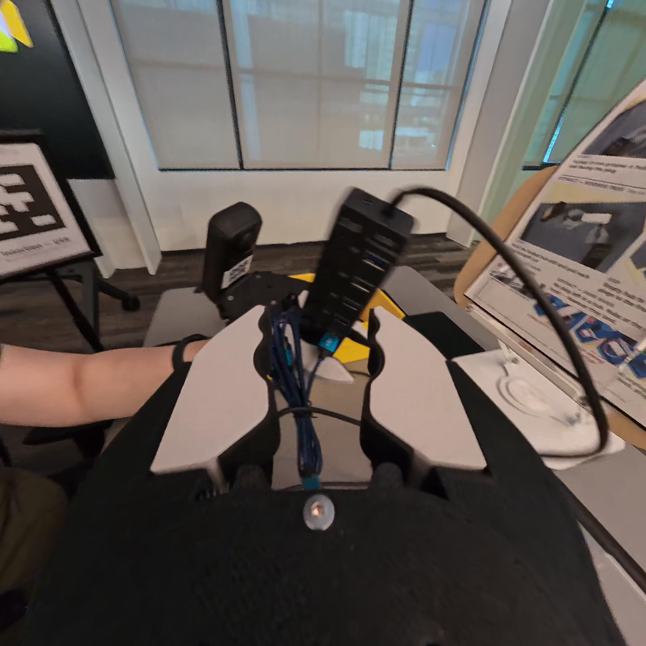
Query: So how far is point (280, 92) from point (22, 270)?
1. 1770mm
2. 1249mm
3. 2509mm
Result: 3
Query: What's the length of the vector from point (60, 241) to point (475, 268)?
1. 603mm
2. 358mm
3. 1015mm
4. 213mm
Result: 3
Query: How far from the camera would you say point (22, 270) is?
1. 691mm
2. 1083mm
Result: 1
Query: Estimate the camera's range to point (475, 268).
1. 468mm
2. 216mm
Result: 1
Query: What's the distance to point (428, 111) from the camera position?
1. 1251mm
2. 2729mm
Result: 2
